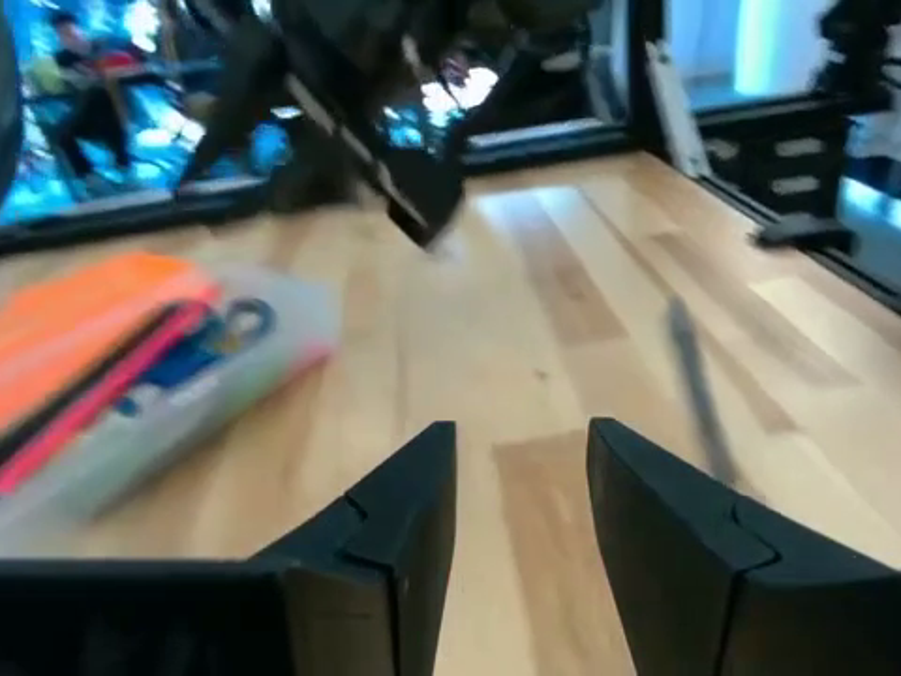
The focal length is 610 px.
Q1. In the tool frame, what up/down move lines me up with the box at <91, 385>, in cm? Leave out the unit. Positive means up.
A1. -7.6

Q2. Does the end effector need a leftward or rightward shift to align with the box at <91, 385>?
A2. left

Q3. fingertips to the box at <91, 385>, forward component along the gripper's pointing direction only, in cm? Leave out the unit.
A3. 20.0

